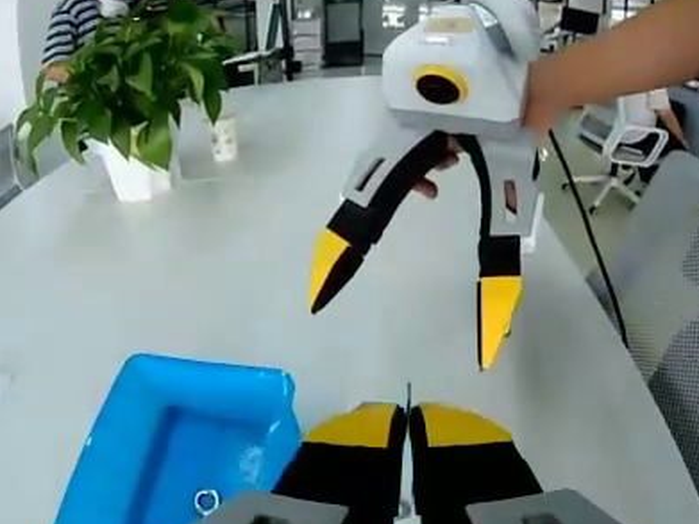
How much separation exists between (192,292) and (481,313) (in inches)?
11.49

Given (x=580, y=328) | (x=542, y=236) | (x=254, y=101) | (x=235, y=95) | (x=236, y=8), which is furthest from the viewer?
(x=236, y=8)

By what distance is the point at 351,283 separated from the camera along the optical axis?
1.170ft

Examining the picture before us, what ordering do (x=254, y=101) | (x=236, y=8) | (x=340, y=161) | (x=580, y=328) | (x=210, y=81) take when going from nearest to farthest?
(x=580, y=328) < (x=210, y=81) < (x=340, y=161) < (x=254, y=101) < (x=236, y=8)

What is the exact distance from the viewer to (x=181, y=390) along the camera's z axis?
0.232 meters

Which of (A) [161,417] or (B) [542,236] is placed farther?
(B) [542,236]

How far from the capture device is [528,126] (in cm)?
20.8

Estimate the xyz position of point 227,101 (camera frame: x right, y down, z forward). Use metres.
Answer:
(-0.480, -0.596, 1.296)

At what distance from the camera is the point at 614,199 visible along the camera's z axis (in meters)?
1.987

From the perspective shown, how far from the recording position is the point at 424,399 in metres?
0.244

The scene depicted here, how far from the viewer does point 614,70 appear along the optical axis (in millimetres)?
199

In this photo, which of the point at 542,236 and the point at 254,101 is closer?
the point at 542,236

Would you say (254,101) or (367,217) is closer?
(367,217)

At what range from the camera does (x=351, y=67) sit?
5475mm

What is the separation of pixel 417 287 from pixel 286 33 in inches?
74.27

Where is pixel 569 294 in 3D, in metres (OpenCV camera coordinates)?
(0.203, 0.033, 0.310)

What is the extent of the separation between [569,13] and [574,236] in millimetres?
3944

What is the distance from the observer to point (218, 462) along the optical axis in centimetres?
21.0

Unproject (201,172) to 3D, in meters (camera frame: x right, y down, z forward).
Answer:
(-0.278, -0.158, 0.648)

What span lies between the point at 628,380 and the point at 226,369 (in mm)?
284

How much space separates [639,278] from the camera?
27.0cm

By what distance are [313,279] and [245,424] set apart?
0.370 ft

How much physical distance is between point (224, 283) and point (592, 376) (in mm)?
344
